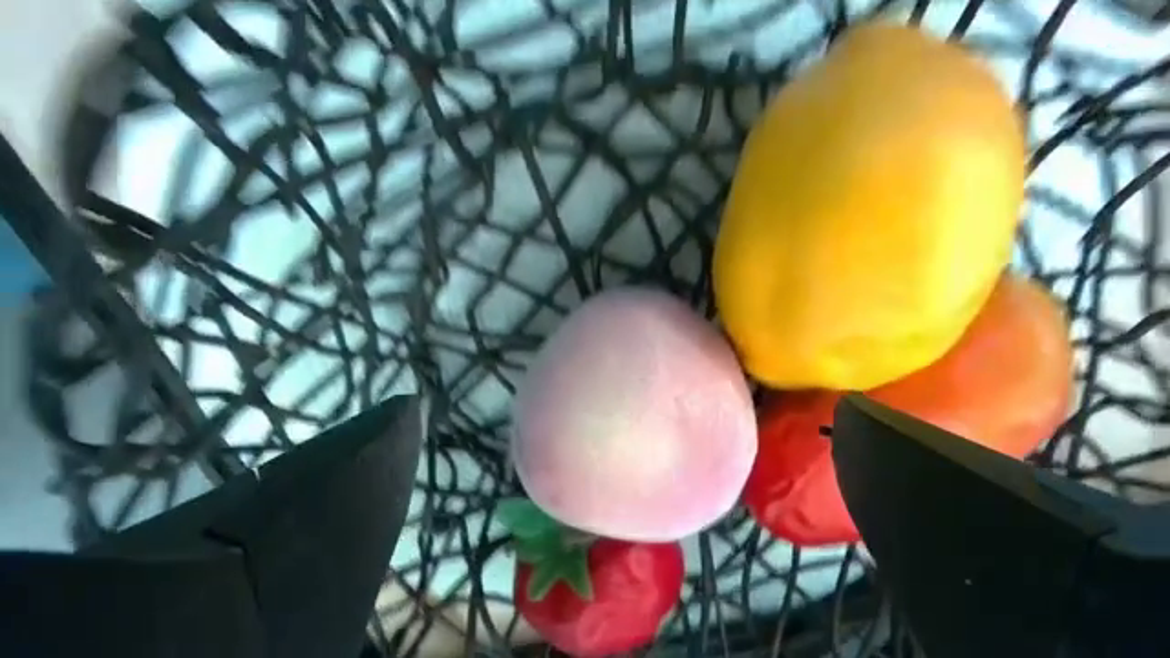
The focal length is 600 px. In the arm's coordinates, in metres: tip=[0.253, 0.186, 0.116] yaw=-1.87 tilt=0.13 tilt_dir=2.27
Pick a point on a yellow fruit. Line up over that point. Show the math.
Yellow fruit: pixel (867, 229)
Going straight down, the gripper lands at: (638, 236)
Gap right in the image ≈ 0.055 m
Gap up in the image ≈ 0.022 m
Image right, in the arm's axes = (cos(yaw), sin(yaw)) = (cos(-1.87), sin(-1.87)) = (-0.295, -0.956)
Image up, in the arm's axes = (-sin(yaw), cos(yaw)) = (0.956, -0.295)
Move = gap right × image right + gap up × image up = 0.055 × (-0.295, -0.956) + 0.022 × (0.956, -0.295) = (0.005, -0.059) m
Goal = tip + move = (0.253, 0.186) + (0.005, -0.059) = (0.258, 0.127) m
Length of the move = √(0.005² + (-0.059)²) = 0.059 m
Lined up before the move (within 0.02 m)? 0.059 ≥ 0.02, so no
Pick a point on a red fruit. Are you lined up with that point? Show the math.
Red fruit: pixel (598, 585)
Going straight down, the gripper lands at: (638, 236)
Gap right in the image ≈ -0.008 m
Gap up in the image ≈ -0.112 m
Image right, in the arm's axes = (cos(yaw), sin(yaw)) = (cos(-1.87), sin(-1.87)) = (-0.295, -0.956)
Image up, in the arm's axes = (-sin(yaw), cos(yaw)) = (0.956, -0.295)
Move = gap right × image right + gap up × image up = -0.008 × (-0.295, -0.956) + (-0.112) × (0.956, -0.295) = (-0.105, 0.041) m
Goal = tip + move = (0.253, 0.186) + (-0.105, 0.041) = (0.148, 0.227) m
Length of the move = √((-0.105)² + 0.041²) = 0.113 m
Lined up (within 0.02 m)? 0.113 ≥ 0.02, so no
